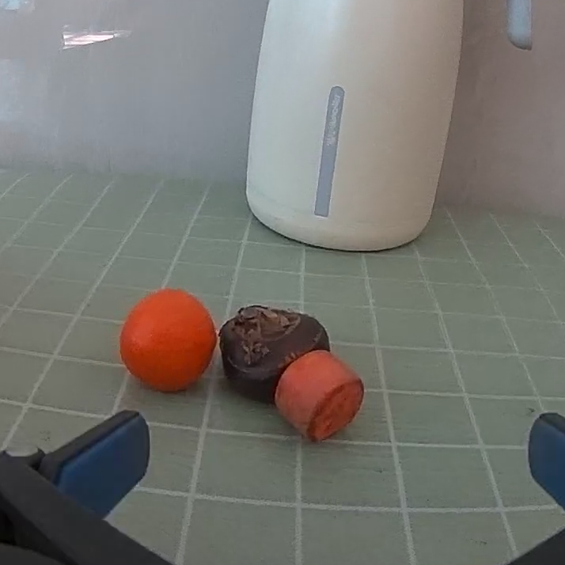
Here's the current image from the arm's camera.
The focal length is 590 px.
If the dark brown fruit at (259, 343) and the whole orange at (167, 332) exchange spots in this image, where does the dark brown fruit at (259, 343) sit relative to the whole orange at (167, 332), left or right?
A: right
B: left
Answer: B
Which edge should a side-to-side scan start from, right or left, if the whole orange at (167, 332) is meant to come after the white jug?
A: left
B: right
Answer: B
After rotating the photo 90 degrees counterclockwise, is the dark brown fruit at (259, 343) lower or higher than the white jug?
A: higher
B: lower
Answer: B
